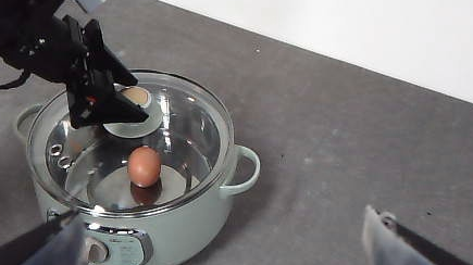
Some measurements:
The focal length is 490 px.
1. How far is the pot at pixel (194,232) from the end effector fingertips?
I'd put it at 437 mm.
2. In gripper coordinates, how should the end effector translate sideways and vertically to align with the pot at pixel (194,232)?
It's 46 mm left and 242 mm down.
